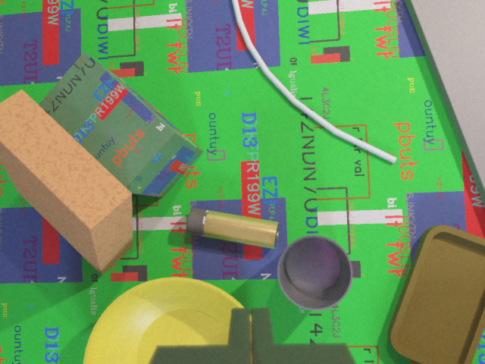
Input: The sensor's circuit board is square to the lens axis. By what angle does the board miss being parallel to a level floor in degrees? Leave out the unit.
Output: 8
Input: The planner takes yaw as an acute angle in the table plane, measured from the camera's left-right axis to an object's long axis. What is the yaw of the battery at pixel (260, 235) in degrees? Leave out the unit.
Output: 9
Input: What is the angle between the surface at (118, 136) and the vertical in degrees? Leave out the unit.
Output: 90
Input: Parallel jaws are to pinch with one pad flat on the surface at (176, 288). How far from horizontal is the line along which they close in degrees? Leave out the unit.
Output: 42
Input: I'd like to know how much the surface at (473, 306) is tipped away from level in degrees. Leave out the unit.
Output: 0
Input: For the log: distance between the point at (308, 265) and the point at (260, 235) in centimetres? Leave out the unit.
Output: 4.7
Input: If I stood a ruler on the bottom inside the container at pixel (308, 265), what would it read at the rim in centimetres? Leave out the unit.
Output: 5.1
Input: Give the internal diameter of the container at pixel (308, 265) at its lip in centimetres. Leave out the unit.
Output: 4.8
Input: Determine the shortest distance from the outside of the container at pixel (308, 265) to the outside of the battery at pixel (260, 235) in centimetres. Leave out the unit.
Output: 1.0
